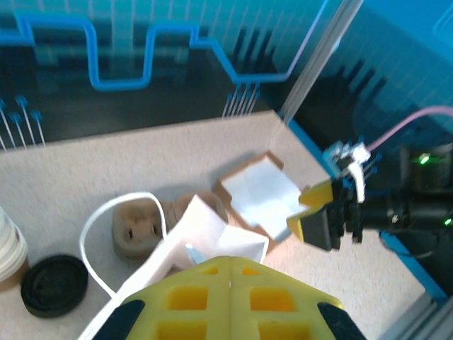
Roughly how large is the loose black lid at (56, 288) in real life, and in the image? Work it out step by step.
True size ≈ 9.4 cm
Edge pixels: (44, 258), (66, 314)
Size in pixels = √((66 − 44)² + (314 − 258)²) = 60 px
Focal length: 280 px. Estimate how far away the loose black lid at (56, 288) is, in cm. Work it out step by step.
Distance from the camera = focal length × true size ÷ size in pixels = 280 × 9.4 ÷ 60 = 43.9 cm
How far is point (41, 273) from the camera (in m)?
0.434
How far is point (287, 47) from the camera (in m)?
0.800
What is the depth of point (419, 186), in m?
0.322
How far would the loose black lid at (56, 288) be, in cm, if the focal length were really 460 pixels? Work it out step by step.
Distance from the camera = focal length × true size ÷ size in pixels = 460 × 9.4 ÷ 60 = 72.1 cm
